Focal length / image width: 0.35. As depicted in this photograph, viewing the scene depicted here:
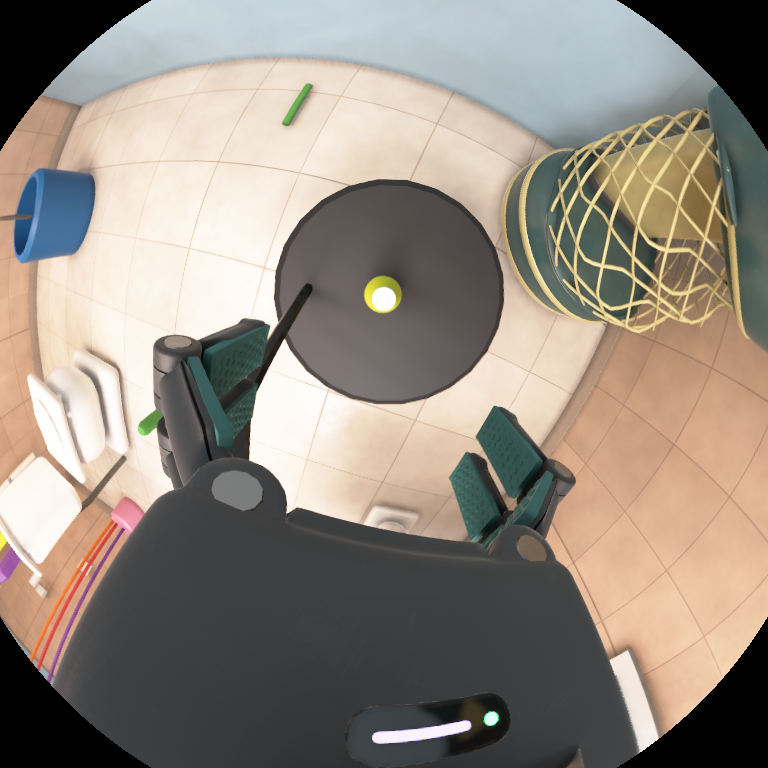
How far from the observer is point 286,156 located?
1.912 feet

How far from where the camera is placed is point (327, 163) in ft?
1.98

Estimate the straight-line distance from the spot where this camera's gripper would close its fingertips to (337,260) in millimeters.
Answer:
399

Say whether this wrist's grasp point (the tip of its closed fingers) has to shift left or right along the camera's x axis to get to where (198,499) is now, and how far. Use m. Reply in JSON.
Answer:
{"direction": "left", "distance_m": 0.019}

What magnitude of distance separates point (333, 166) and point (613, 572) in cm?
146.5

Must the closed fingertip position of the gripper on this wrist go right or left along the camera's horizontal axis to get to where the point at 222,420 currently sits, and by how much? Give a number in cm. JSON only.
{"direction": "left", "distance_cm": 2.6}

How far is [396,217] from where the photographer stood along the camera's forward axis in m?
0.41

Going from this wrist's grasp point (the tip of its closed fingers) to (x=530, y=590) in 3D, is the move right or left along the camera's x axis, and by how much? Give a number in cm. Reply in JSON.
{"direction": "right", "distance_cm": 3.1}

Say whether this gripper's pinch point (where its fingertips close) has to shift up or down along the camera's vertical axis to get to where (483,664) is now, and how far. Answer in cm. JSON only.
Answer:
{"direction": "down", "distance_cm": 2.1}

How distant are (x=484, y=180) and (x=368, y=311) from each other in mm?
614

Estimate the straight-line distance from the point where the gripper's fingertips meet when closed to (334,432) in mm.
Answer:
862

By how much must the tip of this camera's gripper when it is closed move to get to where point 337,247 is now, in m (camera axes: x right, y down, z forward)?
(-0.076, -0.255, 0.305)

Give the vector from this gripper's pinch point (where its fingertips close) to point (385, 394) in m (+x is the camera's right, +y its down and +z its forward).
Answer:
(0.010, 0.008, 0.419)

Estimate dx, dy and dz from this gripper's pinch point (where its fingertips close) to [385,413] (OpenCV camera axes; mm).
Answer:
(12, 88, 801)

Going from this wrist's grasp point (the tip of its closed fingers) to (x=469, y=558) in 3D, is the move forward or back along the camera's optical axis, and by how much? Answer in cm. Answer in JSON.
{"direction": "back", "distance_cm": 8.9}

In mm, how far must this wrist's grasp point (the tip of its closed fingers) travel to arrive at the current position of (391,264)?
392

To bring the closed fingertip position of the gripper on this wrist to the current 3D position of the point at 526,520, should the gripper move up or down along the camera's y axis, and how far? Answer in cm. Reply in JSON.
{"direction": "down", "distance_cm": 2.2}

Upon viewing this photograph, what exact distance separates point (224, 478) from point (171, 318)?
3.566 feet

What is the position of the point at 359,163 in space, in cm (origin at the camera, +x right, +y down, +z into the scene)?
(-7.2, -64.7, 60.8)

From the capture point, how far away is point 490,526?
0.328 ft
